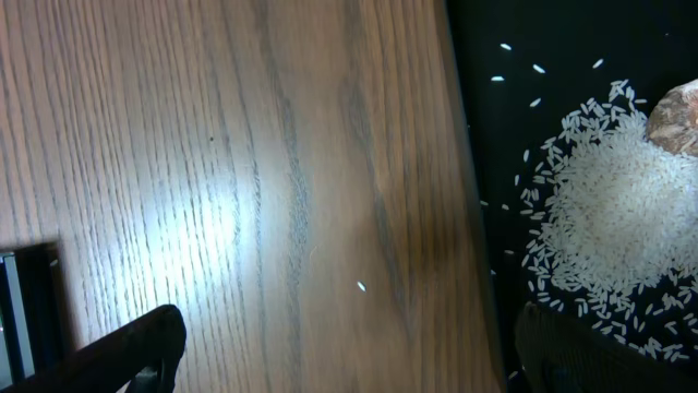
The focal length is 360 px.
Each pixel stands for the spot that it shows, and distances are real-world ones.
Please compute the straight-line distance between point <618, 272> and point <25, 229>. 34.3 cm
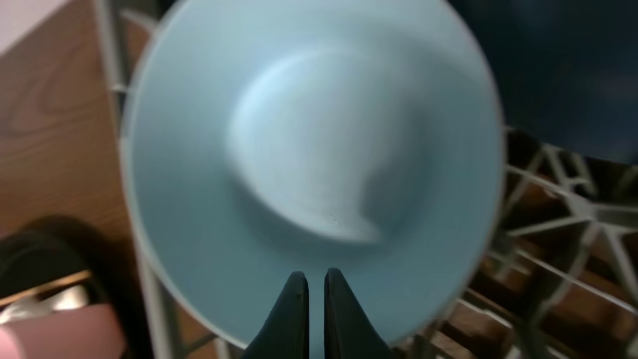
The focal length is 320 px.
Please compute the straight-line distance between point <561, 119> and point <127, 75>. 22.0 cm
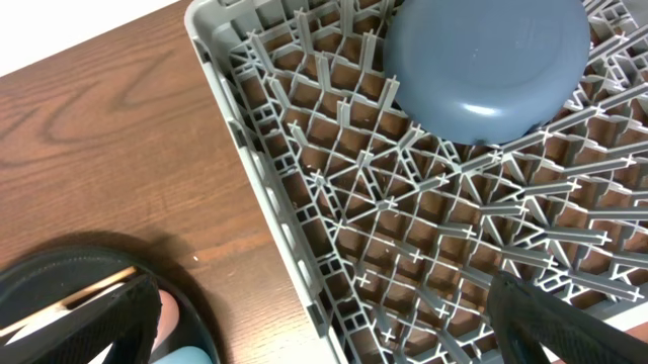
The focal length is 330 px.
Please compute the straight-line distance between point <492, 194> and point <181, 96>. 40.2 cm
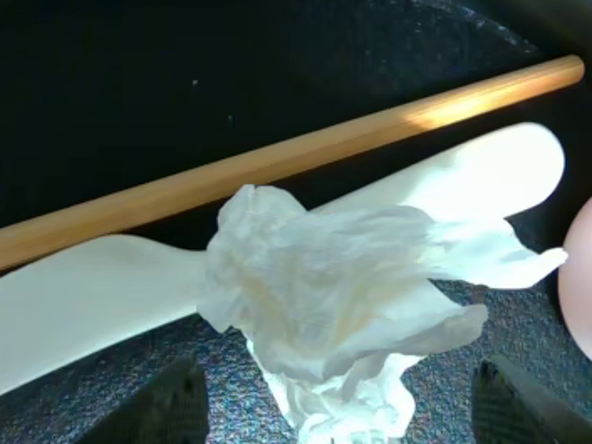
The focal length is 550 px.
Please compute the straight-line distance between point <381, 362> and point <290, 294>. 1.9 cm
